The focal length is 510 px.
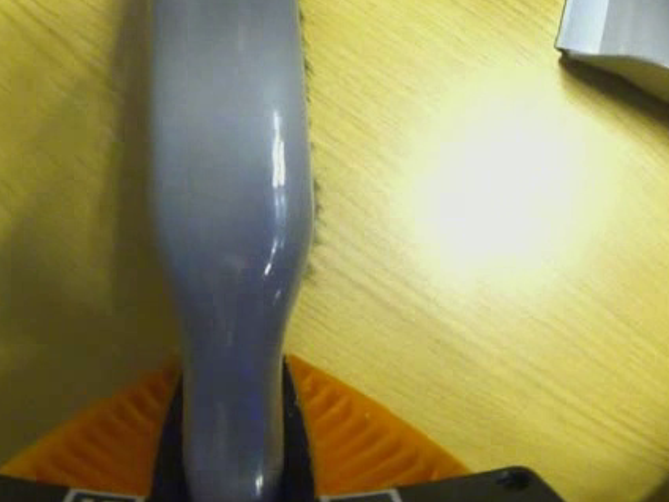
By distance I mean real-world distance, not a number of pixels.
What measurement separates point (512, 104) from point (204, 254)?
0.114m

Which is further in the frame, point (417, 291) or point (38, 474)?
point (417, 291)

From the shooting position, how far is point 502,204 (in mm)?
157

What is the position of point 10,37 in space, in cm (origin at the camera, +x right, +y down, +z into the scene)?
(-11.0, -7.9, 13.1)

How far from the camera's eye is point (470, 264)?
15.8cm

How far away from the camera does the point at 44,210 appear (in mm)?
141

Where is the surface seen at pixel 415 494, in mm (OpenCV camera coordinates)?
(17, 53, 85)

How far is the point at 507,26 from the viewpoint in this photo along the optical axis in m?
0.151

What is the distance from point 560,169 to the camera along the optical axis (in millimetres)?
158

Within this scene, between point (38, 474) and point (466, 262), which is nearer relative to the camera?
point (38, 474)

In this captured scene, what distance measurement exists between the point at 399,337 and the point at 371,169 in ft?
0.197

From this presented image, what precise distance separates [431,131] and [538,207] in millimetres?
47

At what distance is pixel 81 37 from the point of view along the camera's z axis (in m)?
0.134

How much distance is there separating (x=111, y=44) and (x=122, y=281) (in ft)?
0.285

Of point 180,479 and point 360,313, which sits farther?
point 360,313

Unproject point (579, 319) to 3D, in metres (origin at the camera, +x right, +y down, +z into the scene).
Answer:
(0.087, 0.032, 0.165)

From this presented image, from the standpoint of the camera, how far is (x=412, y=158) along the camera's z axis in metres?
0.152

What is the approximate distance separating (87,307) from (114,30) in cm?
10.3

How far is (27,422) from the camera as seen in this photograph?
149 millimetres

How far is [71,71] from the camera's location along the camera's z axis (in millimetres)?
136

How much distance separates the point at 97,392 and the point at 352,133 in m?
0.126
